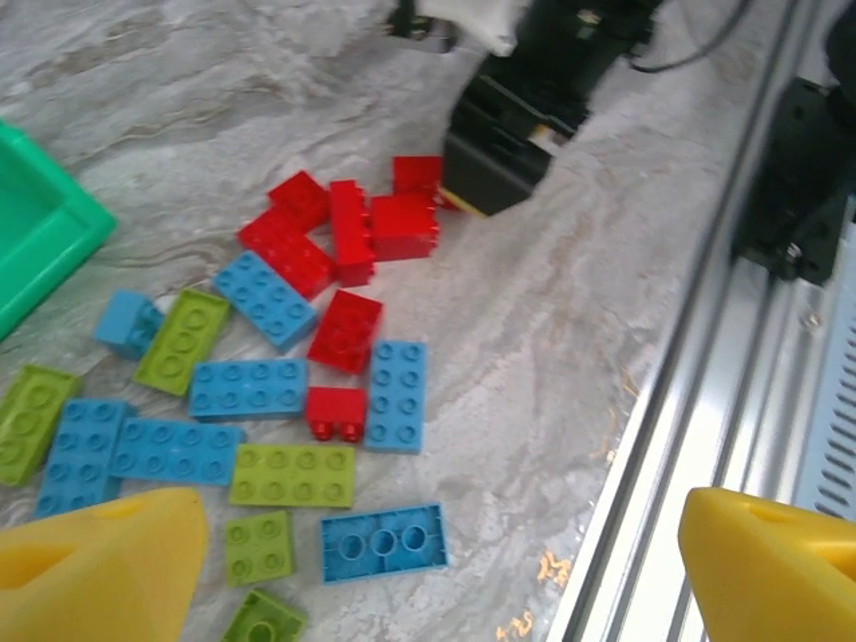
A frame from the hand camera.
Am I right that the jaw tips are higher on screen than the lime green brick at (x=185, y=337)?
No.
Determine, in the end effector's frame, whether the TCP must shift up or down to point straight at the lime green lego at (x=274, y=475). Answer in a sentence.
For pointing at the lime green lego at (x=274, y=475), the required vertical shift in gripper coordinates is down.
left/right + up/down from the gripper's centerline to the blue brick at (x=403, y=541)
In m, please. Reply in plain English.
0.019m to the left and 0.145m down to line up with the blue brick at (x=403, y=541).
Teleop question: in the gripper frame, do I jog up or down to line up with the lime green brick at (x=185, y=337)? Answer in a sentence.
For pointing at the lime green brick at (x=185, y=337), the required vertical shift in gripper coordinates is down.
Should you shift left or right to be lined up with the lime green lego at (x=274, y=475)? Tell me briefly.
From what I can see, left.
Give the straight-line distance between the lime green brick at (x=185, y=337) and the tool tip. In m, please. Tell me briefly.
Something like 0.275m.
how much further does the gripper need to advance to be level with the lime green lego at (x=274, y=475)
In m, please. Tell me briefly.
0.147m in the pointing direction.
